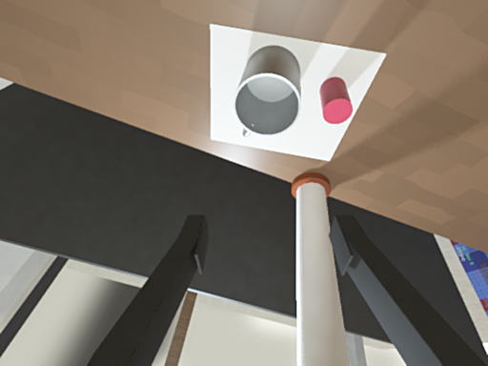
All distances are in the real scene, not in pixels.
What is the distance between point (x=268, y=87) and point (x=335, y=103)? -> approx. 12.0 cm
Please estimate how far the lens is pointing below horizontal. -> approx. 41 deg
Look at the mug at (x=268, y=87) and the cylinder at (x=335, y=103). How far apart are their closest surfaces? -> approx. 3.6 cm
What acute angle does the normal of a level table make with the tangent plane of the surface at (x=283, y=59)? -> approx. 0 deg
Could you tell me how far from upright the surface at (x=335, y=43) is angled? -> approx. 86 deg
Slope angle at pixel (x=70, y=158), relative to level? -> approx. 90 deg
